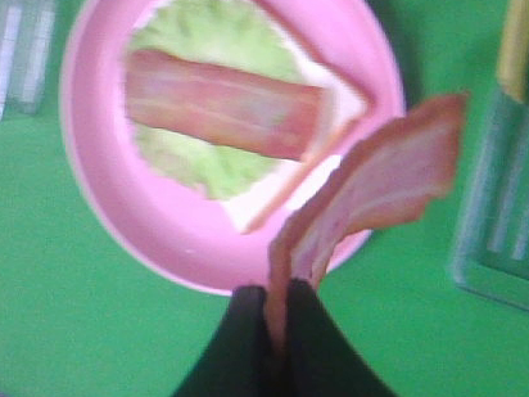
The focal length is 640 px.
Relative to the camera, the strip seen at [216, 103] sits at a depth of 0.359 m.
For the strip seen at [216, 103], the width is 0.043 m.
